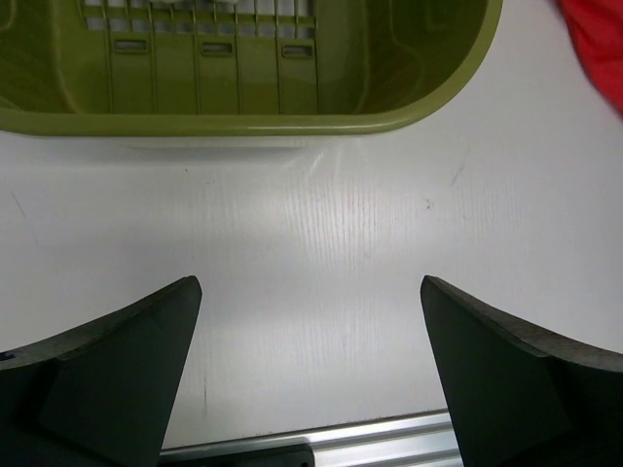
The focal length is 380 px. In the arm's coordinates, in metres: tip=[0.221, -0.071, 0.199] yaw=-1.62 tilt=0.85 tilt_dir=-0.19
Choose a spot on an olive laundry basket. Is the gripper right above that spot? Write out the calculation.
Olive laundry basket: pixel (91, 67)
Going straight down, the gripper lands at: (277, 248)
Offset right in the picture ≈ -0.140 m
Offset up in the picture ≈ 0.140 m
Picture right, in the arm's axes = (cos(yaw), sin(yaw)) = (cos(-1.62), sin(-1.62)) = (-0.049, -0.999)
Picture up, in the arm's axes = (-sin(yaw), cos(yaw)) = (0.999, -0.049)
Move = offset right * picture right + offset up * picture up = -0.140 * (-0.049, -0.999) + 0.140 * (0.999, -0.049) = (0.147, 0.133) m
Goal = tip + move = (0.221, -0.071) + (0.147, 0.133) = (0.368, 0.062) m
Length of the move = sqrt(0.147^2 + 0.133^2) = 0.198 m
Lined up (within 0.02 m)? 0.198 >= 0.02, so no
